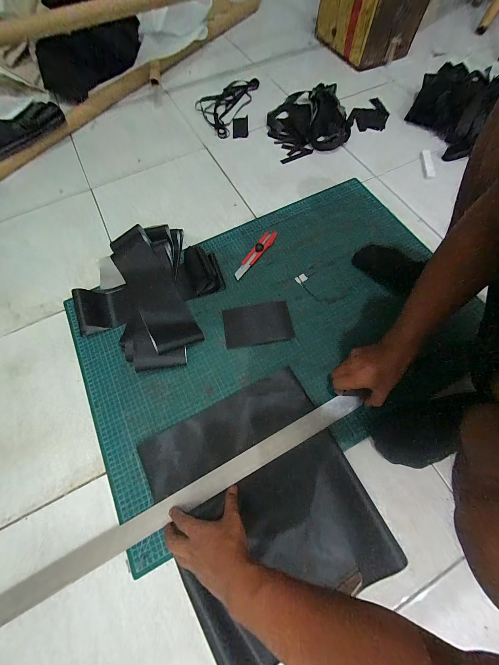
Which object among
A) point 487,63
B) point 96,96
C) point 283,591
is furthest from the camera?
point 487,63

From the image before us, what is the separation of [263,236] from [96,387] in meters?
0.54

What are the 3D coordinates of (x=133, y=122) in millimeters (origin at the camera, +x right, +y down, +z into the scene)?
(-444, -808, 877)

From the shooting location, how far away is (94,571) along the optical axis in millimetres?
384

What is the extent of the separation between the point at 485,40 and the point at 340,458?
6.468ft

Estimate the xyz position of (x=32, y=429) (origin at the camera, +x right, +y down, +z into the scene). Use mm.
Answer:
(-442, 199, 466)

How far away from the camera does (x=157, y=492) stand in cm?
42.6

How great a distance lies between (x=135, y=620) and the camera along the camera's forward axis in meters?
0.37

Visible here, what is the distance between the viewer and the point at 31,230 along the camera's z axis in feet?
2.24

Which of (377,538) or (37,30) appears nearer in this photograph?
(377,538)

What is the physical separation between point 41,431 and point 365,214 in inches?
37.07

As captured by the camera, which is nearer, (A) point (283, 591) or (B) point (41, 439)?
(A) point (283, 591)

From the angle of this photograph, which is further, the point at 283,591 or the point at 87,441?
the point at 87,441

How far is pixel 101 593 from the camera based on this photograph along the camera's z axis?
0.38 m

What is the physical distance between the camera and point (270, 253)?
0.60 m

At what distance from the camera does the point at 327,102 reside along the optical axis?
75.2cm

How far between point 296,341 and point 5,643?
691 mm

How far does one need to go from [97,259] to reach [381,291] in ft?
2.40

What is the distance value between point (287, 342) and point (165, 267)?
35.7 cm

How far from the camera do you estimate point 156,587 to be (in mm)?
380

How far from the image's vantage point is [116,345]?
0.53 meters

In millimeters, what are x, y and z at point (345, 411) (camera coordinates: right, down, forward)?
(191, 157, 454)

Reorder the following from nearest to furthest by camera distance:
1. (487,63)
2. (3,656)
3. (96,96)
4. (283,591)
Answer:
(283,591), (3,656), (96,96), (487,63)
